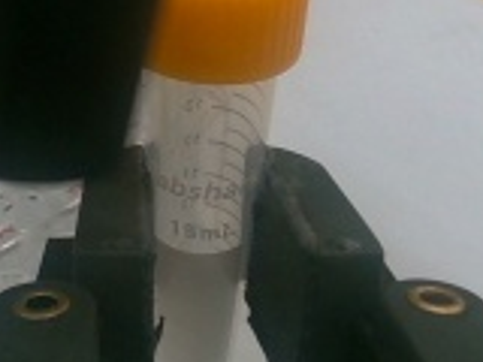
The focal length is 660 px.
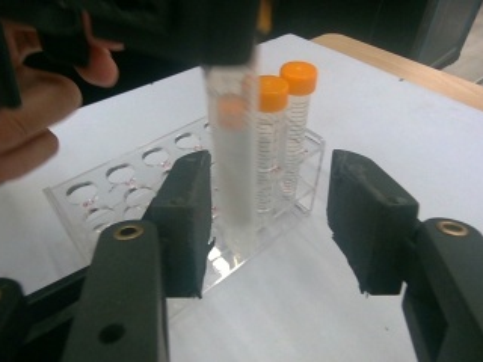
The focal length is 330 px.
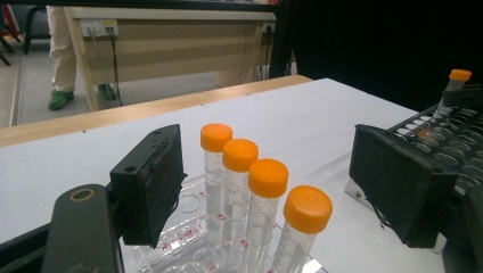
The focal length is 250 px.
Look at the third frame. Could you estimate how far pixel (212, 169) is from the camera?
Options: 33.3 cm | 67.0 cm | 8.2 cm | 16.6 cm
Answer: 16.6 cm
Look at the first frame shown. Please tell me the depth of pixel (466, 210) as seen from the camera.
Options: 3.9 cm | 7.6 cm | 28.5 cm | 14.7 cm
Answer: 28.5 cm
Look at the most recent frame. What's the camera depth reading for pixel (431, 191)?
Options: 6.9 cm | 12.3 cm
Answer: 6.9 cm
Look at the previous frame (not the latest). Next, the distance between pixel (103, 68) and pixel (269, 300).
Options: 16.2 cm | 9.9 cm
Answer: 16.2 cm
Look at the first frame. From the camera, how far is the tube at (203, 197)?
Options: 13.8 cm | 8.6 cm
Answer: 8.6 cm
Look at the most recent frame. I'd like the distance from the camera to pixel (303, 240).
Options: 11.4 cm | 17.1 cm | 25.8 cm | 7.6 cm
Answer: 11.4 cm
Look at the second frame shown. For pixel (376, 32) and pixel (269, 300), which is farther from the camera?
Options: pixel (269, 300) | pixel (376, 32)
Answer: pixel (376, 32)
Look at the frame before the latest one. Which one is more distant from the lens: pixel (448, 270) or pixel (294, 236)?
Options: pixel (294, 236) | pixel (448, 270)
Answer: pixel (294, 236)
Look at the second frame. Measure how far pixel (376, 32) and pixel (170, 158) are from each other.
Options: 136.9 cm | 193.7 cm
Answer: 136.9 cm
